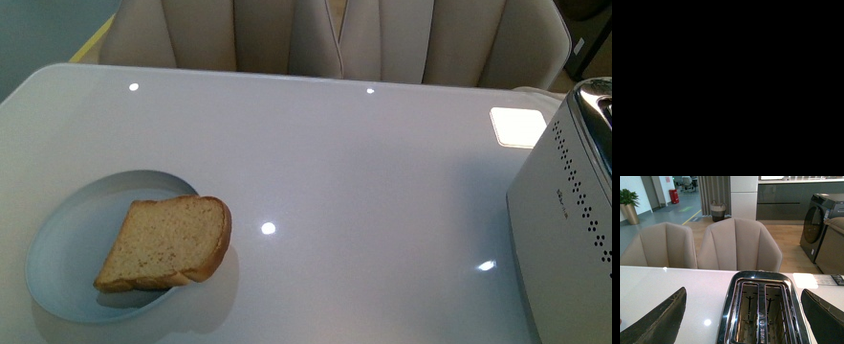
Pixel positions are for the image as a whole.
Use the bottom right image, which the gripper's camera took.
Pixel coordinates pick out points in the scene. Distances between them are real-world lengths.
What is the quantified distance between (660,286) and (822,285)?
71.3 cm

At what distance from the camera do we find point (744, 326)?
0.412 metres

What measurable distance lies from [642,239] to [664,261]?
182mm

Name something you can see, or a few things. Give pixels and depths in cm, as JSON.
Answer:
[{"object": "toaster", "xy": [760, 314], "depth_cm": 25.7}]

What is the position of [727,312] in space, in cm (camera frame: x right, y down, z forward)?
(-1.0, 9.8, 26.6)

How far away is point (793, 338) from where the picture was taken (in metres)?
0.224

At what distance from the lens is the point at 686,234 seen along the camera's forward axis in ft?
2.594

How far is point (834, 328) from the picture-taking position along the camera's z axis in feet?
0.234

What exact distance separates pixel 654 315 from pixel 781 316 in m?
0.285

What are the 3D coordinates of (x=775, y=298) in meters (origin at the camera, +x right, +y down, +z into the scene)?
(0.107, 0.091, 0.343)

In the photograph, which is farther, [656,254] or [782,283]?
[656,254]

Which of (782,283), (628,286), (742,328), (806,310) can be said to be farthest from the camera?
(628,286)

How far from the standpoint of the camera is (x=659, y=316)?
70 millimetres

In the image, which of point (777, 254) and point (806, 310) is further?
point (777, 254)

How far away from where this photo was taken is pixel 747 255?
89.4cm

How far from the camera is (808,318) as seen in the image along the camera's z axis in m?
0.090

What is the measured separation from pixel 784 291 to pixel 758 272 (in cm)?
8.4

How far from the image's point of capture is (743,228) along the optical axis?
2.806 feet
